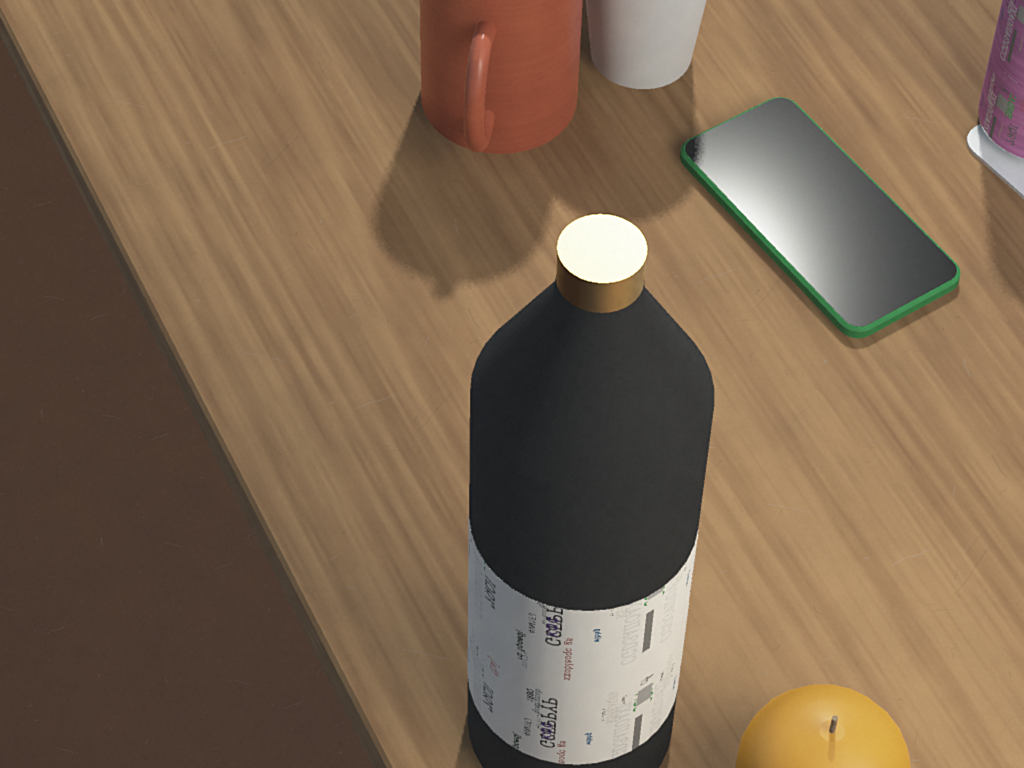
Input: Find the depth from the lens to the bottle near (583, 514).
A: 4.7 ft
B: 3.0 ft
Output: B
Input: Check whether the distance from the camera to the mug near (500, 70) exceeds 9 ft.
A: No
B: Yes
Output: A
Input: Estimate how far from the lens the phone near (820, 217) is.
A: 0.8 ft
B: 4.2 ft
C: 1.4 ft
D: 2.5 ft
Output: B
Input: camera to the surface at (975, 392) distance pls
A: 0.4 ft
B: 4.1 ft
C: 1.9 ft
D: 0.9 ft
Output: B
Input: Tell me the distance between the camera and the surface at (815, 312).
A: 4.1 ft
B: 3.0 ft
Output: A
